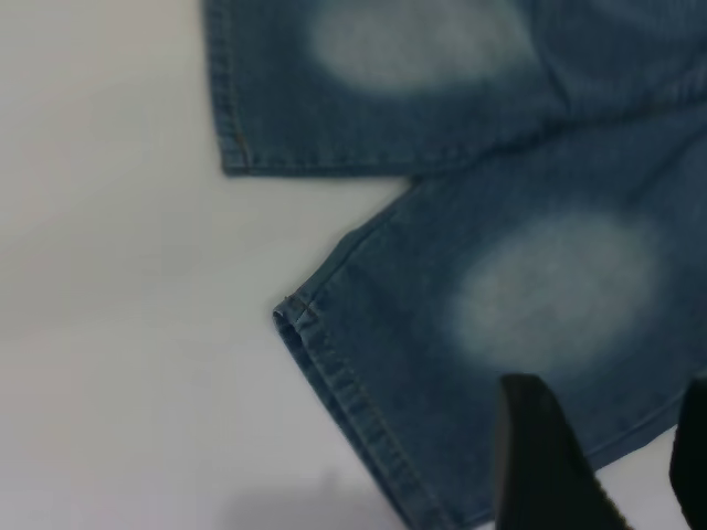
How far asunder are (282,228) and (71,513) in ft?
0.72

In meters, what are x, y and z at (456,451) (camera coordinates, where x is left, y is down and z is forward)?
(-0.061, 0.113, 0.430)

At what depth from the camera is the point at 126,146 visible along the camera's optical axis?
0.48m

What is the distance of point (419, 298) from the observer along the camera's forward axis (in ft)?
1.48

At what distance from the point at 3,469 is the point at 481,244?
1.091 ft

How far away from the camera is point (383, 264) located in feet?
1.50

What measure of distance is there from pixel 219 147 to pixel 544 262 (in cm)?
24.2

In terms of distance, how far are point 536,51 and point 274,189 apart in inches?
8.66

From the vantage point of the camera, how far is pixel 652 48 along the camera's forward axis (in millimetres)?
501

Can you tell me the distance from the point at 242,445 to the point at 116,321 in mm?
116

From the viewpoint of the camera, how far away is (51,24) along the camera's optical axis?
0.51 meters

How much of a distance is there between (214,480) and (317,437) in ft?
0.22

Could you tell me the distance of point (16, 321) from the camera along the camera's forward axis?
17.26 inches

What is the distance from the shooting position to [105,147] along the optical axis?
48.1cm

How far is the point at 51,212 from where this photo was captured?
1.519 feet

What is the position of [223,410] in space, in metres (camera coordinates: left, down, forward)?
(0.087, 0.088, 0.433)

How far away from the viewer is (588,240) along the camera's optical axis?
470mm

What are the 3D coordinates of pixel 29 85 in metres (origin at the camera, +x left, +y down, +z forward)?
(0.238, -0.135, 0.491)
